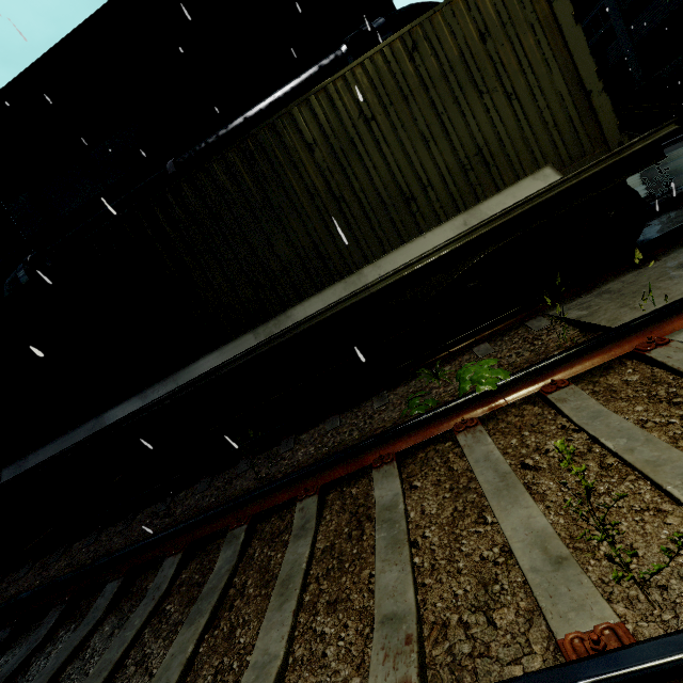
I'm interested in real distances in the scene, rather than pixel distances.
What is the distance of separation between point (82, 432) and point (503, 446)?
253 inches

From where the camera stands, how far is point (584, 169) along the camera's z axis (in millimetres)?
4254

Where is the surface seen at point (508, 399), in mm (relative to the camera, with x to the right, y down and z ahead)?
(1416, 493, 2895)

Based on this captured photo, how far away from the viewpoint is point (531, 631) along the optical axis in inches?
55.1

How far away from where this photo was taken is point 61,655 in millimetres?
2846

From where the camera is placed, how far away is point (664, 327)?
8.82 feet

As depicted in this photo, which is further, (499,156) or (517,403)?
(499,156)

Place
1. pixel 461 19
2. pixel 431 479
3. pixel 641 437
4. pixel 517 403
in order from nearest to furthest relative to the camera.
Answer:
pixel 641 437
pixel 431 479
pixel 517 403
pixel 461 19

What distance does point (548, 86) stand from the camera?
14.3 feet

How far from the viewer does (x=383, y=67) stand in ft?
14.7

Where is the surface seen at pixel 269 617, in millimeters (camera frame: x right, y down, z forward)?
(-443, 1698, 2102)

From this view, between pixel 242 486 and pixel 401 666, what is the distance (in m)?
3.76

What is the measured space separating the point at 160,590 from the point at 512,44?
7112mm

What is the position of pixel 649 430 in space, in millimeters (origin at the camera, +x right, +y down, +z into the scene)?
(1830, 530, 2029)

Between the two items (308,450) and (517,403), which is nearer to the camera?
(517,403)

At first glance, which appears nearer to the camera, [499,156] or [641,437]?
[641,437]

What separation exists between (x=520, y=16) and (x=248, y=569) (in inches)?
266

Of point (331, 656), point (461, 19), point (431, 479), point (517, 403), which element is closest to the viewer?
point (331, 656)

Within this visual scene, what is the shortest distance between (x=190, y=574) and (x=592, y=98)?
22.8 feet

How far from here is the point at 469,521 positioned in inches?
82.0

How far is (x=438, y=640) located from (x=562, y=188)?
4.91 m

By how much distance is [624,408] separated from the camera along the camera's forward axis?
2.30 m

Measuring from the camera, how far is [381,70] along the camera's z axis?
4492 millimetres
